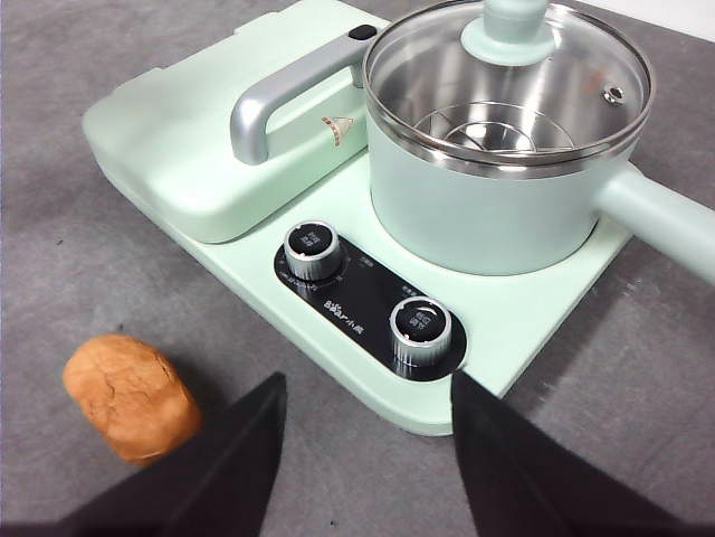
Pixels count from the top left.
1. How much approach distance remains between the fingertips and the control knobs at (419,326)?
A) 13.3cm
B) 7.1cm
A
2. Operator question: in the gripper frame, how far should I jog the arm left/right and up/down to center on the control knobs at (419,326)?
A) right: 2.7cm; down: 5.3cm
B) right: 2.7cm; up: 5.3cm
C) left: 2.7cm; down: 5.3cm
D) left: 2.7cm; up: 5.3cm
A
